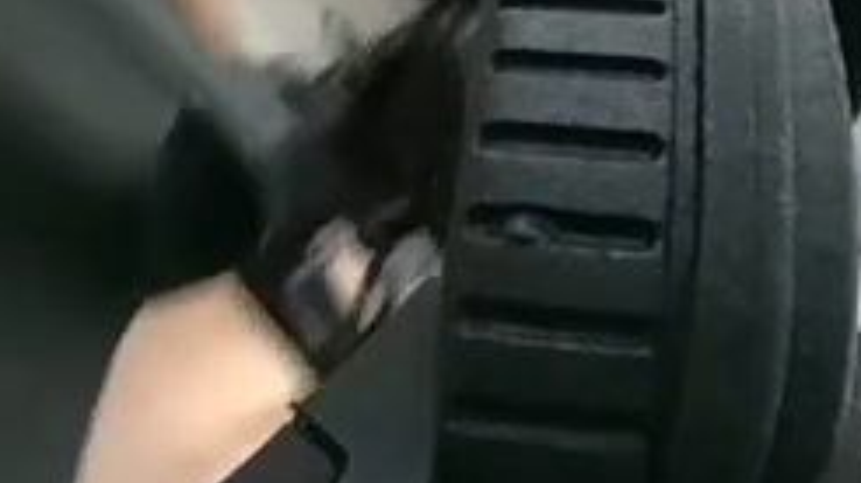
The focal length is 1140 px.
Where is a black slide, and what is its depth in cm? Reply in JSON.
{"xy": [652, 250], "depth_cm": 7.1}
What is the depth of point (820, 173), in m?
0.07
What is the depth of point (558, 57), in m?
0.08
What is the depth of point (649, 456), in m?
0.07
